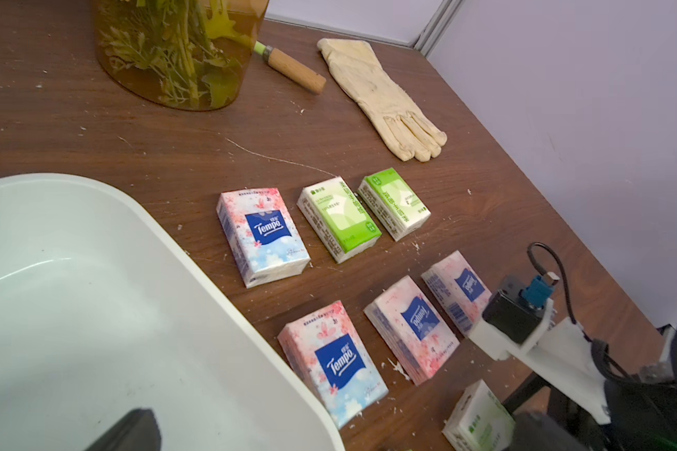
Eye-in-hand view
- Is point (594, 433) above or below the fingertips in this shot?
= below
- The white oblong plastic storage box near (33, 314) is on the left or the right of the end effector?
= left
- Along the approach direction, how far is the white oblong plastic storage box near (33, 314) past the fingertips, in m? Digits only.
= 0.097
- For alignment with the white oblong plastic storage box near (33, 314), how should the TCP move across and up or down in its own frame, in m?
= left: 0.182 / down: 0.051
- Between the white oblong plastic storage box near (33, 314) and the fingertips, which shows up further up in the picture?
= the white oblong plastic storage box near (33, 314)
